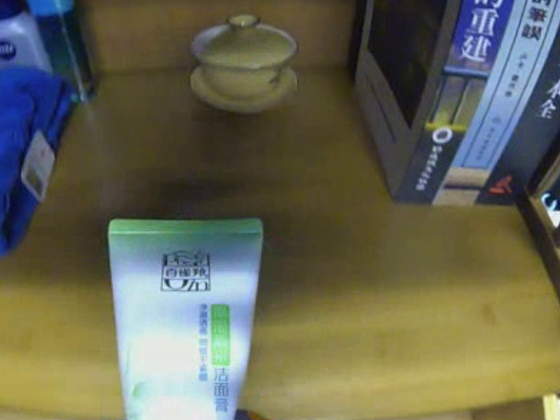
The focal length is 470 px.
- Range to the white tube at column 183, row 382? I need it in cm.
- 11.7 cm
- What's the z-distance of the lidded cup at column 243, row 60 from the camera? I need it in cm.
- 35.6 cm
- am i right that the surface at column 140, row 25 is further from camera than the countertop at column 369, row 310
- Yes
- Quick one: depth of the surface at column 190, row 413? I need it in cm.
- 11.6 cm
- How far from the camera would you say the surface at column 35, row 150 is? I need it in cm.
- 31.2 cm
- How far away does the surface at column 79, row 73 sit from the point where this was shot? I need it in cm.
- 38.6 cm
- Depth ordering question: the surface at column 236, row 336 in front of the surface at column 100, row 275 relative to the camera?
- Yes
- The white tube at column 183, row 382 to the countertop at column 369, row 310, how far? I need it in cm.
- 18.5 cm
